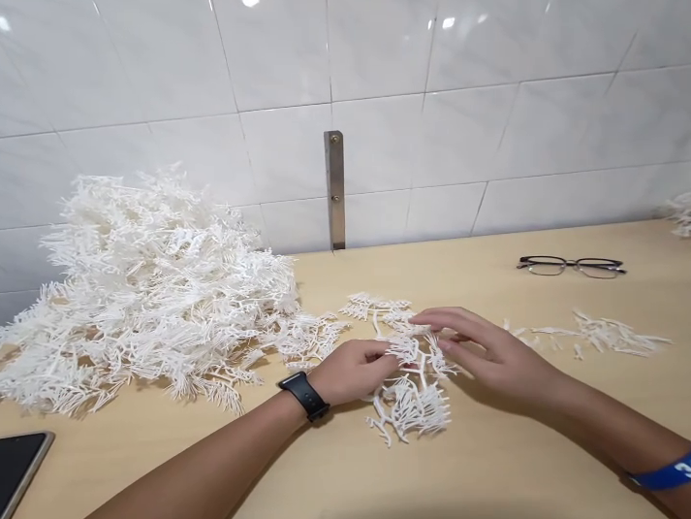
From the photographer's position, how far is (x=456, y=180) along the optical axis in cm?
66.5

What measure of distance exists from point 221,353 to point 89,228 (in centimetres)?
26.6

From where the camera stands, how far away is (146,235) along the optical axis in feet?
1.09

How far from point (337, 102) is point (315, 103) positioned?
0.121 feet

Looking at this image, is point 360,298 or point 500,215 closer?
point 360,298

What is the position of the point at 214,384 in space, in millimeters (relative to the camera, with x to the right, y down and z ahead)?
(-161, 203, 343)

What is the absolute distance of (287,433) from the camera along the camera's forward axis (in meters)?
0.27

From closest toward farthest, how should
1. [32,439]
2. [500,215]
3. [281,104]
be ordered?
[32,439] → [281,104] → [500,215]

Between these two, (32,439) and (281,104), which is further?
(281,104)

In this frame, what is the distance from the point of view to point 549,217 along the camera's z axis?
786mm

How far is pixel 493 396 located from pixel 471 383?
22 millimetres

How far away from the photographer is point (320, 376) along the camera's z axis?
305mm

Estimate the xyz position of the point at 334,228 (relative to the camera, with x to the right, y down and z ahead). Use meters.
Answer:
(-0.030, -0.088, 0.673)

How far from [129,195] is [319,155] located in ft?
1.09

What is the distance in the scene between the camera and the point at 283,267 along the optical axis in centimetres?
43.1

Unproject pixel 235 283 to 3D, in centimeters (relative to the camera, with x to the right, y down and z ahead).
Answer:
(-13.9, 4.0, 36.7)

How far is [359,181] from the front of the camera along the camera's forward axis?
0.62 metres

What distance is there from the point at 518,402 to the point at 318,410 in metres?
0.18

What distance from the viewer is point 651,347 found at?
1.461ft

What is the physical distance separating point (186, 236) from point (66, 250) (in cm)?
14.7

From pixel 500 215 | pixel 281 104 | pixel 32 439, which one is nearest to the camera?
pixel 32 439

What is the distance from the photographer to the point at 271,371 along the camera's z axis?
1.231 ft
